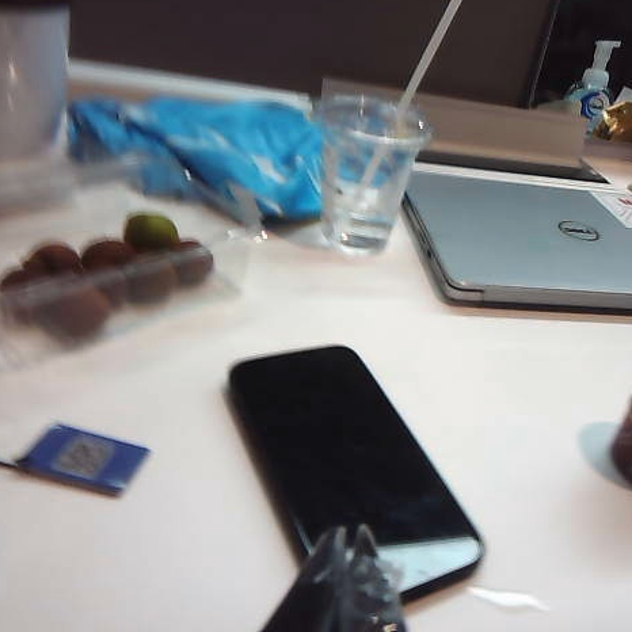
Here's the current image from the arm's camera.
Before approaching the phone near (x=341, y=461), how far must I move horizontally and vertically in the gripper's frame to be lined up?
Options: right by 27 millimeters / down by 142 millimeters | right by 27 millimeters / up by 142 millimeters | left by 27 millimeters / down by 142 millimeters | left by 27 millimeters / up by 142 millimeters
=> left by 27 millimeters / down by 142 millimeters
